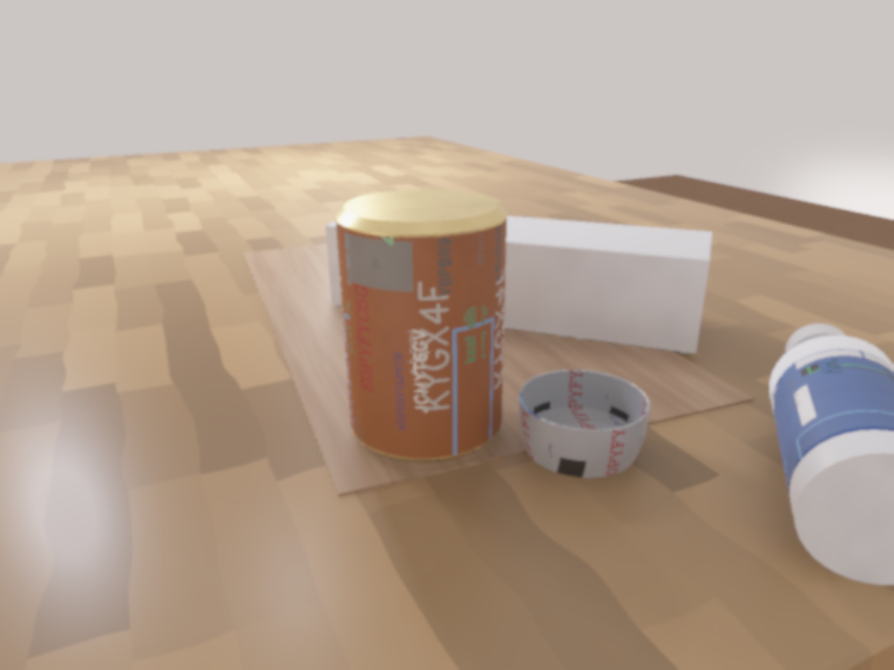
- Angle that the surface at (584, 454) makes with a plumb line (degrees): 6 deg
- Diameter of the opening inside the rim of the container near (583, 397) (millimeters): 56 mm
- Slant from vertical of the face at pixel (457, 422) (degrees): 0 deg
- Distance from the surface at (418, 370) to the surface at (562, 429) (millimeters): 65 mm
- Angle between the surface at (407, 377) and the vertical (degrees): 0 deg
